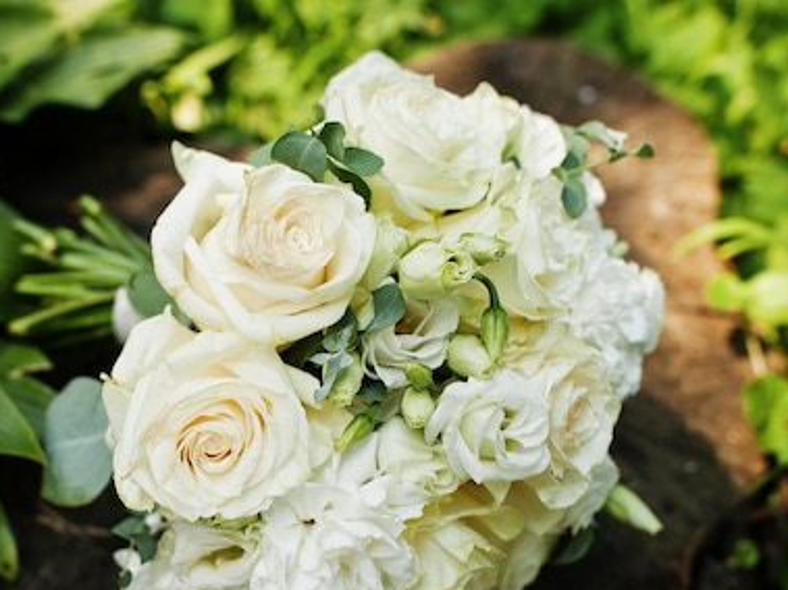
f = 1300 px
Camera distance of the white rose at [211, 422], in metres?
Answer: 0.387 m.
Report the depth value at the bridal bouquet. Answer in metres.
Answer: 0.417 m.
How far does the point at [693, 499] sit from the bridal bouquet at [371, 379], in metres?
Answer: 0.224 m.
Can you tell if the point at [755, 516] is more than 0.9 m away from the camera?
Answer: No.
Less than 0.4 m between the lens and the point at [693, 499]?
Answer: No.
Estimate how far from the lens the point at [670, 447] is. Answer in metres.
Answer: 0.590 m.
How far apart, point to point, are the point at [431, 177] and the white rose at [211, 422], in metres?
Answer: 0.111 m.
Looking at this photo, what's the depth of the point at [431, 177], in metres?
Answer: 0.419 m.
